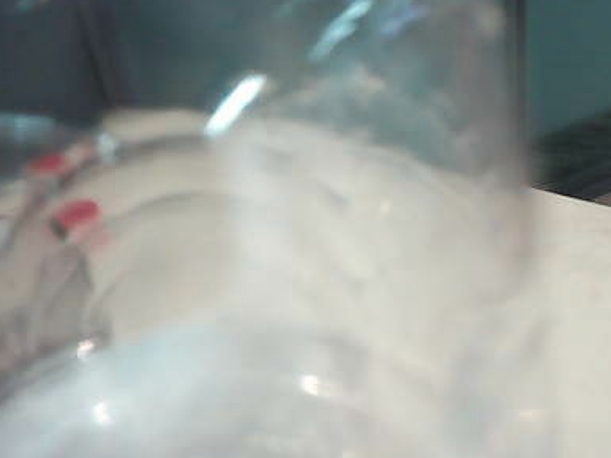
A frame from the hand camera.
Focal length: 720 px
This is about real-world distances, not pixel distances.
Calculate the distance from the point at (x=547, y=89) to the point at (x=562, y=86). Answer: 7 centimetres
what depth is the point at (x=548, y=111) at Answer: 205 centimetres
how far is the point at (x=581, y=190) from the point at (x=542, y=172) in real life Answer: 20 centimetres
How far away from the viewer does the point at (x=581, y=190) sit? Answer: 222 centimetres
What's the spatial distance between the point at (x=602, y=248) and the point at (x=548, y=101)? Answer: 183 centimetres
